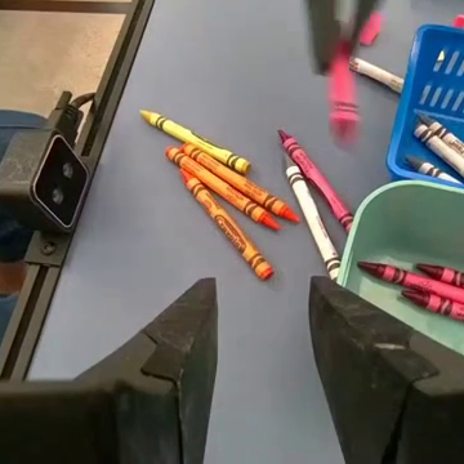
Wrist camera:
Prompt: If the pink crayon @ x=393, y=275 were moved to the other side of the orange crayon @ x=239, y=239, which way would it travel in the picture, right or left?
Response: left

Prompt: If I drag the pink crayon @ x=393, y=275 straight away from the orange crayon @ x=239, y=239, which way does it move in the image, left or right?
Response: right

